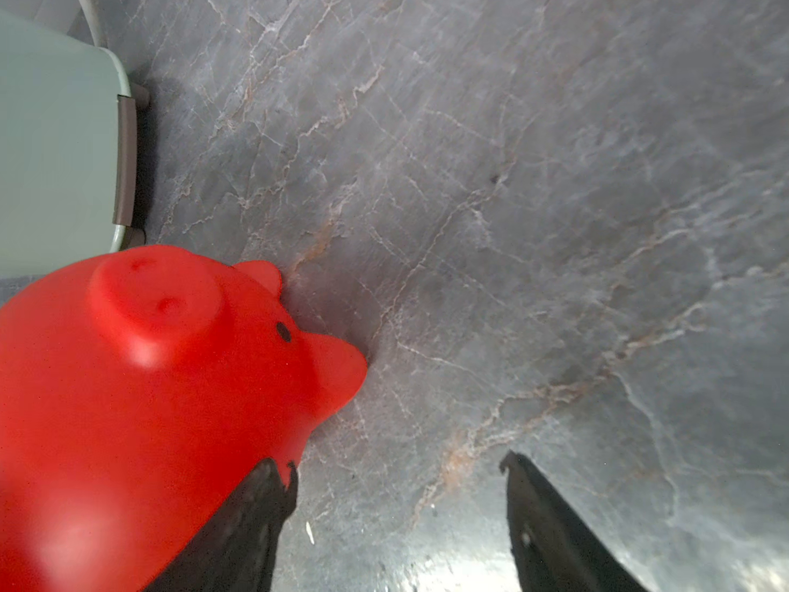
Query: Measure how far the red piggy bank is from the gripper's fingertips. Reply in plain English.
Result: My estimate: 2.6 in.
